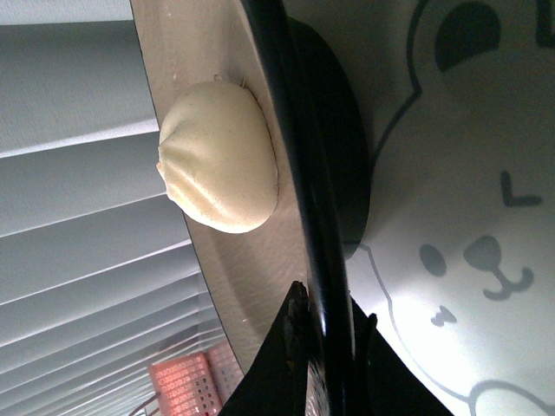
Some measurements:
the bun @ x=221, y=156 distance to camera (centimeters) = 12.4
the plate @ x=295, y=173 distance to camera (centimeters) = 5.7
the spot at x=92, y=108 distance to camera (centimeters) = 28.7
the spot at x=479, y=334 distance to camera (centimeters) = 9.1
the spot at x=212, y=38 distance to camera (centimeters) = 15.8
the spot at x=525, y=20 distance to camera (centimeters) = 6.1
